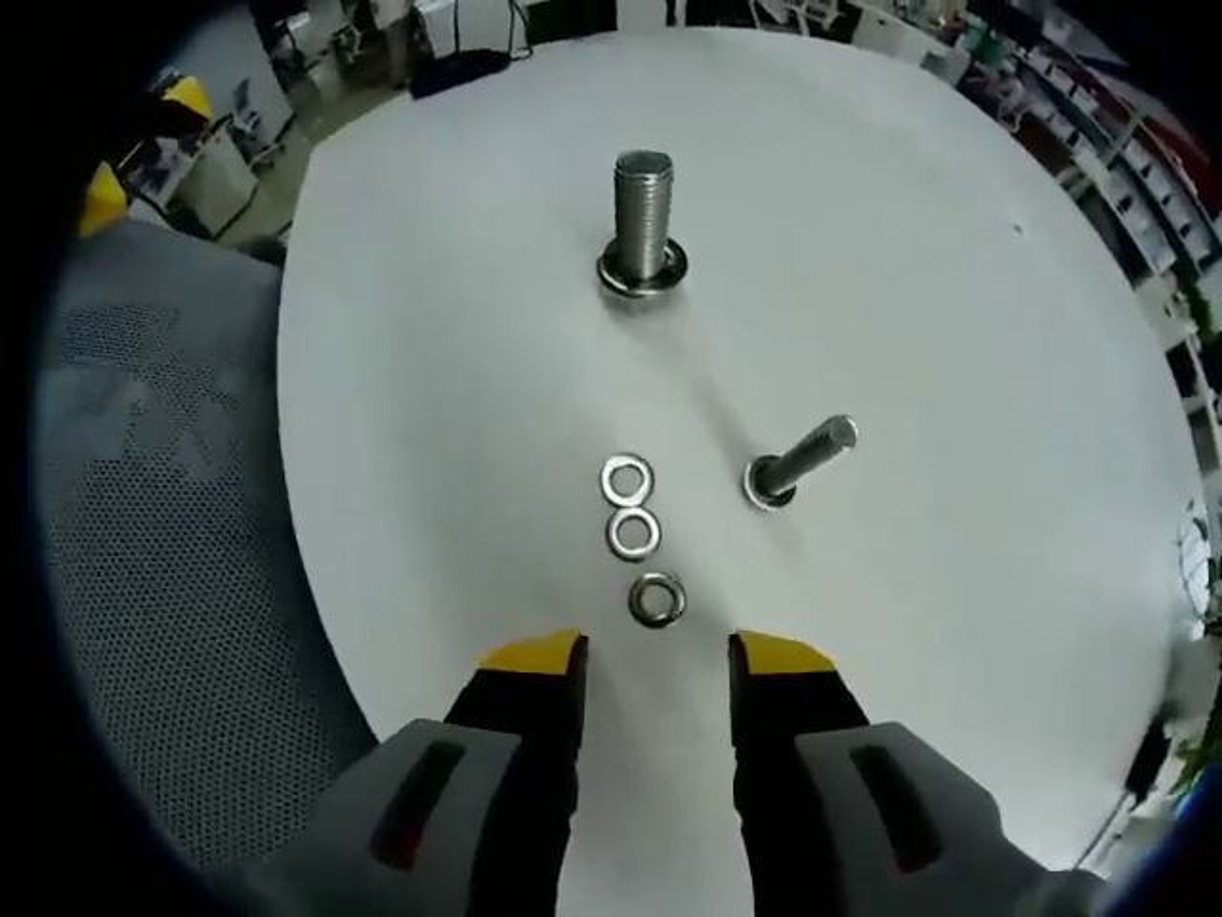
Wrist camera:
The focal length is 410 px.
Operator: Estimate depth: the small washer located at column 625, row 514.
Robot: 14.0 cm
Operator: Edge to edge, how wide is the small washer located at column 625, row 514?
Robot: 1.9 cm
